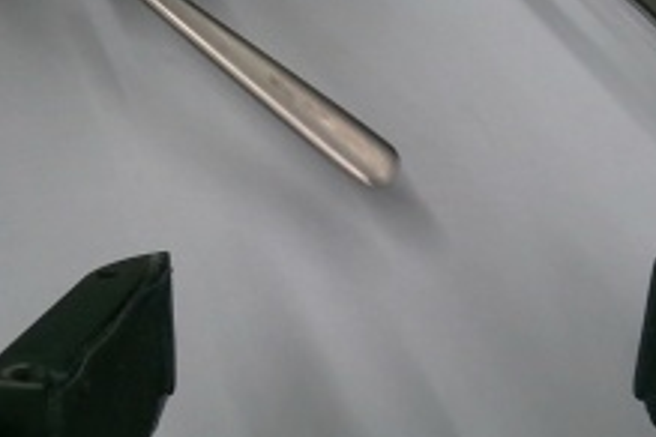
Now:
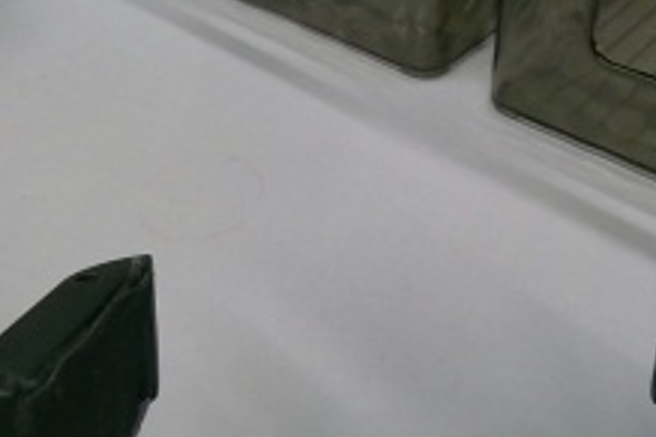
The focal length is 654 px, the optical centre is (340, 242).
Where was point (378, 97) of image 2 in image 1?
[648, 77]
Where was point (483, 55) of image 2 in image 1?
out of view
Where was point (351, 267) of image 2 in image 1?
[578, 295]
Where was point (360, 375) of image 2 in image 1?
[565, 432]
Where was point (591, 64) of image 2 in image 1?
out of view
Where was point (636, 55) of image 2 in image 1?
out of view
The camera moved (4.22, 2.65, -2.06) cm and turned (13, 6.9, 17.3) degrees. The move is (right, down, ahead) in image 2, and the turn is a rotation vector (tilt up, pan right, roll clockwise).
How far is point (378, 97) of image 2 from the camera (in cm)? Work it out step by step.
Same point in image 1: (648, 77)
Lens distortion: small
Corrected for the turn = (648, 77) rotated by (-13, -6.9, -17.3) degrees = (511, 165)
Parallax in x = 511 - 378 = 133 px
Pixels from centre = 511 - 340 = 171 px
Depth = (focal length * move right - pixels from centre * move ahead) / parallax = (654 * 4.22 - 171 * (-2.06)) / 133 = (2759.88 - (-352.26)) / 133 = 3112.14 / 133 = 23.4 cm
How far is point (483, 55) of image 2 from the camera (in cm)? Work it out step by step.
Same point in image 1: out of view, so can't triangulate
Depth ~ 24.6 cm
